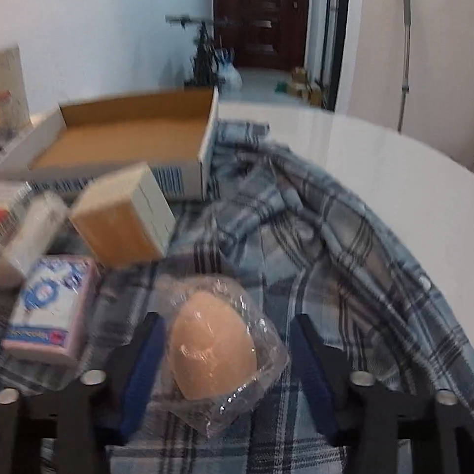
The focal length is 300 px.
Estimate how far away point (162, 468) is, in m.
0.108
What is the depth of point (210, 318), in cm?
12.5
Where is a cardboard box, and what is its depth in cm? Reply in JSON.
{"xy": [127, 150], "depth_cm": 32.0}
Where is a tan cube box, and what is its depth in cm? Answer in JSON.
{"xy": [127, 214], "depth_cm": 17.1}
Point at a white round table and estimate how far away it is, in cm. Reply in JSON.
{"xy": [447, 219], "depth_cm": 26.0}
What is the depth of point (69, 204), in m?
0.261
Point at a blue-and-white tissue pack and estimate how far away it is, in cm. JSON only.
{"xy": [53, 308], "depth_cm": 15.3}
